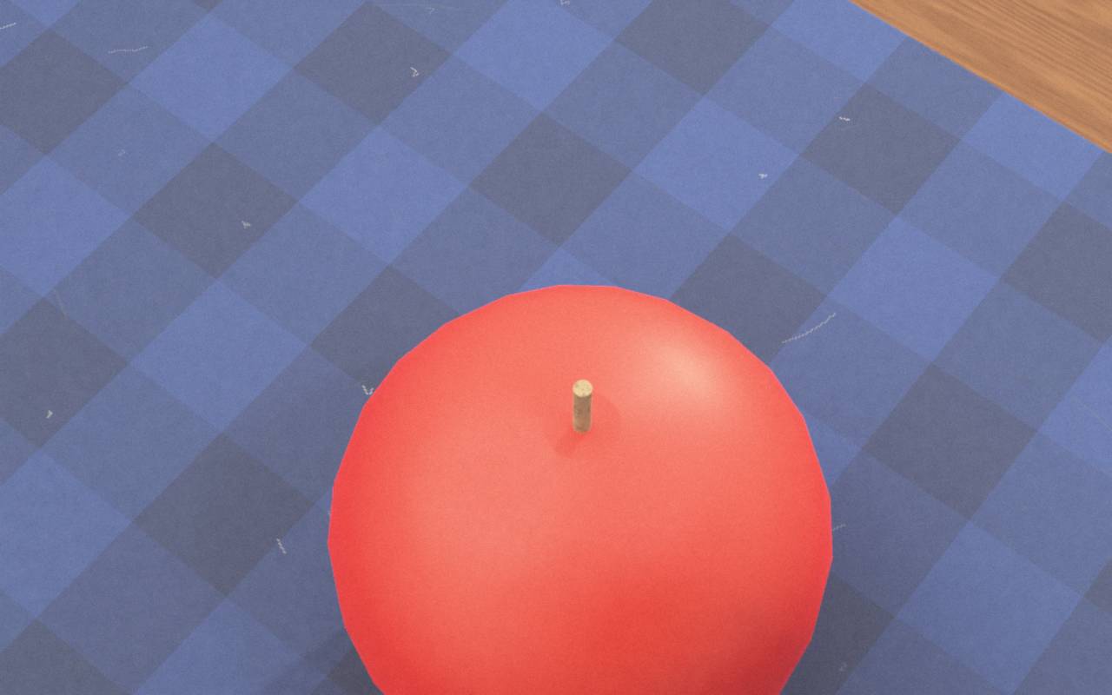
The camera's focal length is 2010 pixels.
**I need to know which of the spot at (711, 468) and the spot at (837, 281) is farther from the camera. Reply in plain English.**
the spot at (837, 281)

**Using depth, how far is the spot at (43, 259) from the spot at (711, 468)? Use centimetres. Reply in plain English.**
approx 15.2 centimetres

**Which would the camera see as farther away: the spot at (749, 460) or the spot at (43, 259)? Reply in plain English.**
the spot at (43, 259)

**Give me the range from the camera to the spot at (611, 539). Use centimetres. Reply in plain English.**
I'd estimate 26.5 centimetres.

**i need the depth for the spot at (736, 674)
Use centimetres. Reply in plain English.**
Estimated at 27.4 centimetres.

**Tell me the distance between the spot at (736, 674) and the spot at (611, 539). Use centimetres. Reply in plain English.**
The distance is about 2.8 centimetres.

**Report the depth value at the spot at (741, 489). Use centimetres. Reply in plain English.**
I'd estimate 27.2 centimetres.

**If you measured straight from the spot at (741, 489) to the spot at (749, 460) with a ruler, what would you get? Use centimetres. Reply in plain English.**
It comes to 0.5 centimetres.

